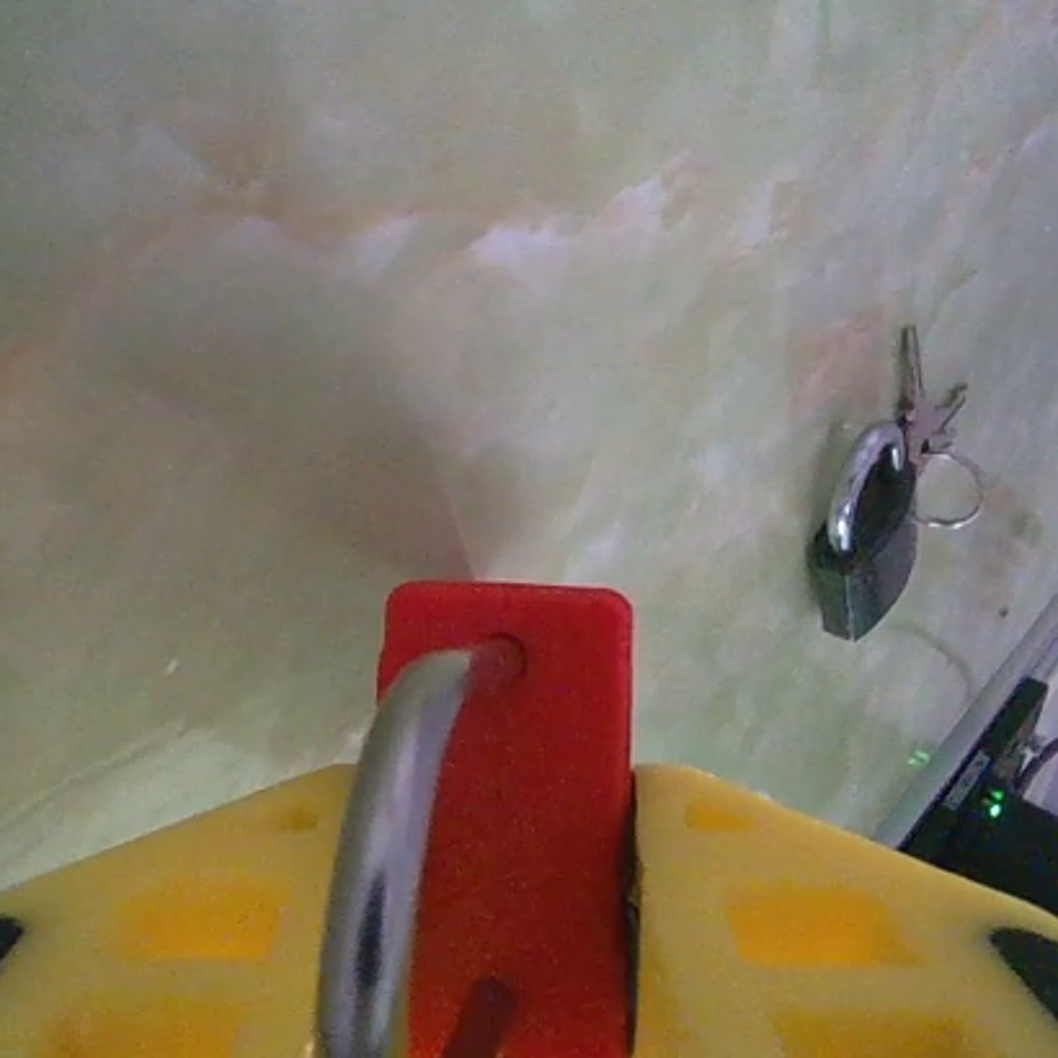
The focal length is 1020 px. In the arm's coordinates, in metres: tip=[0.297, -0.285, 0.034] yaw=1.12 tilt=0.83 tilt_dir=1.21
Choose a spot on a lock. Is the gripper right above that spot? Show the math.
Lock: at (512, 687)
Where the gripper would land: (331, 643)
Gap right in the picture ≈ -0.004 m
Gap up in the picture ≈ 0.013 m, ignoring height (the point only appears below the landing spot because of the viewpoint)
Picture right, in the arm's axes = (cos(yaw), sin(yaw)) = (cos(1.12), sin(1.12)) = (0.436, 0.900)
Picture up, in the arm's axes = (-sin(yaw), cos(yaw)) = (-0.900, 0.436)
Move = gap right × picture right + gap up × picture up = -0.004 × (0.436, 0.900) + 0.013 × (-0.900, 0.436) = (-0.013, 0.002) m
New position = tip + move = (0.297, -0.285) + (-0.013, 0.002) = (0.284, -0.283) m
Distance to move = √((-0.013)² + 0.002²) = 0.013 m
Lined up (within 0.02 m)? 0.013 < 0.02, so yes
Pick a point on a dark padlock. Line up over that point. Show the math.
Dark padlock: at (868, 548)
Where the gripper would land: (331, 643)
Gap right in the picture ≈ 0.129 m
Gap up in the picture ≈ -0.042 m, ignoring height (the point only appears above the landing spot because of the viewpoint)
Picture right, in the arm's axes = (cos(yaw), sin(yaw)) = (cos(1.12), sin(1.12)) = (0.436, 0.900)
Picture up, in the arm's axes = (-sin(yaw), cos(yaw)) = (-0.900, 0.436)
Move = gap right × picture right + gap up × picture up = 0.129 × (0.436, 0.900) + (-0.042) × (-0.900, 0.436) = (0.094, 0.098) m
New position = tip + move = (0.297, -0.285) + (0.094, 0.098) = (0.391, -0.187) m
Distance to move = √(0.094² + 0.098²) = 0.136 m
Lined up already (within 0.02 m)? 0.136 ≥ 0.02, so no
